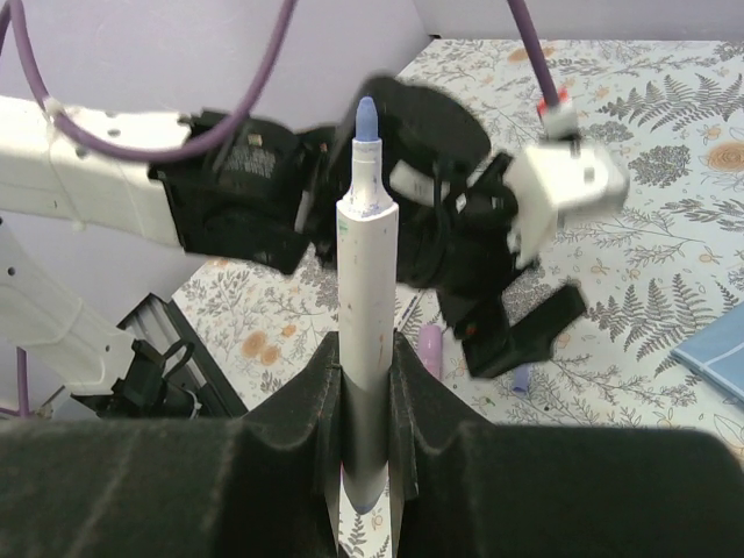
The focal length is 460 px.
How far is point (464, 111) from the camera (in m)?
0.238
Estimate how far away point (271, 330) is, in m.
0.609
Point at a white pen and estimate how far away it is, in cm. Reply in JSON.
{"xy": [367, 209], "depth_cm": 9.0}
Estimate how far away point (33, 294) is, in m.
0.385
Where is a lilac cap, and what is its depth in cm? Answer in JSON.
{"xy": [430, 334], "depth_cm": 46.4}
